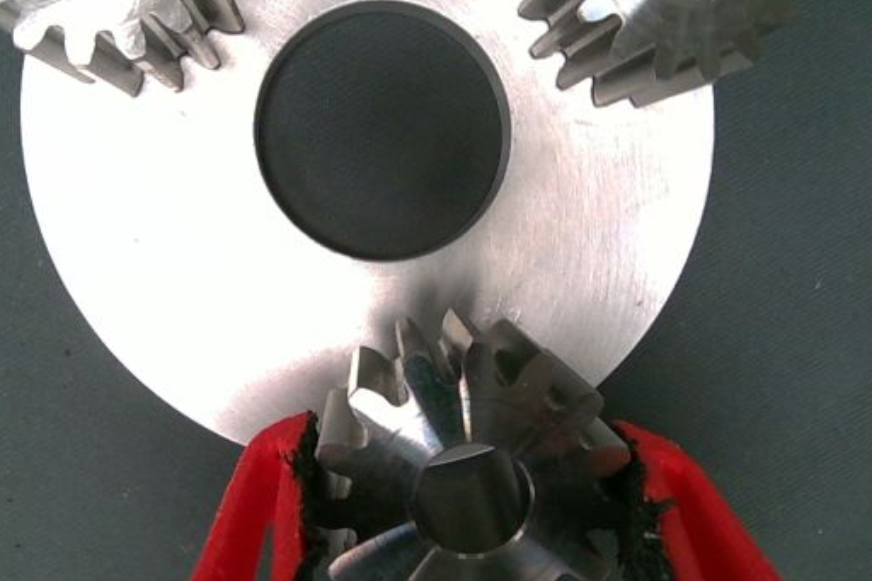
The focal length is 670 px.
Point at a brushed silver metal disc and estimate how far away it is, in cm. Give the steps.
Location: (227, 309)
Opposite edges: (32, 189), (588, 95)
Apparent size = √((588 − 32)² + (189 − 95)²) = 564 px
True size ≈ 10.7 cm
Distance = focal length × true size ÷ apparent size = 670 × 10.7 ÷ 564 = 12.7 cm
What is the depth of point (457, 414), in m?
0.09
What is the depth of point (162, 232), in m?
0.12
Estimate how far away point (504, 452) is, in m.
0.08
